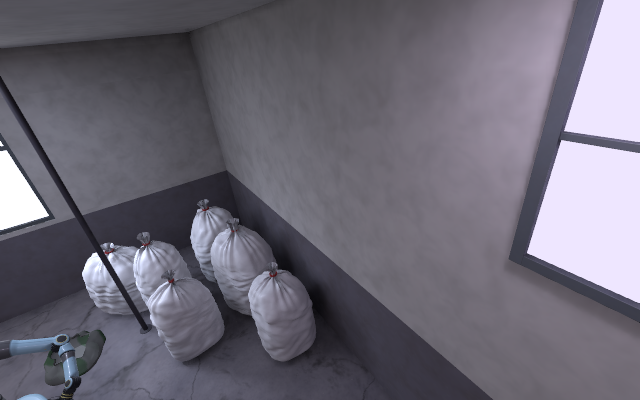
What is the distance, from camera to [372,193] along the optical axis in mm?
1567

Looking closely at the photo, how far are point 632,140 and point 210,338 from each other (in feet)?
10.075

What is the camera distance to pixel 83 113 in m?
3.142

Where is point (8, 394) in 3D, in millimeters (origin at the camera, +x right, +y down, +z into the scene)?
(-2785, 1739, 2618)

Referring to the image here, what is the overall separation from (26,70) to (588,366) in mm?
4476

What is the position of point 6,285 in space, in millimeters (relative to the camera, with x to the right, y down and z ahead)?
(-3522, 961, 3291)

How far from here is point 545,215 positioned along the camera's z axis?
0.878m

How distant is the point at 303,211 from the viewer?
243.5 cm

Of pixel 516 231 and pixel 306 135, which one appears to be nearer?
pixel 516 231

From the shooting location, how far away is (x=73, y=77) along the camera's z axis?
9.838ft

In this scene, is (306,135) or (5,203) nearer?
(306,135)

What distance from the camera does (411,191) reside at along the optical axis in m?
1.322

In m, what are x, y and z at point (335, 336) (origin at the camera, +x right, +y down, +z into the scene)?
(0.147, 1.298, 2.785)

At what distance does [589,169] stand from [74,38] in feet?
11.842

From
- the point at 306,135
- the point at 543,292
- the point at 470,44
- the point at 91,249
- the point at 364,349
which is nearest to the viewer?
the point at 470,44

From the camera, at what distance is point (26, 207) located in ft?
10.502

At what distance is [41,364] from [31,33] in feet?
9.738

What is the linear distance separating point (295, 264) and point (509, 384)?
7.070 ft

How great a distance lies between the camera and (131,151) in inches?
138.20

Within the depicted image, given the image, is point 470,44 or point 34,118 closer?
point 470,44

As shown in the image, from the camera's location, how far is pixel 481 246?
1117 mm

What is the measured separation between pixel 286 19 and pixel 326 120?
2.009 ft

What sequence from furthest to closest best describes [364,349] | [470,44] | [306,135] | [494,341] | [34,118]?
[34,118] > [364,349] > [306,135] > [494,341] > [470,44]
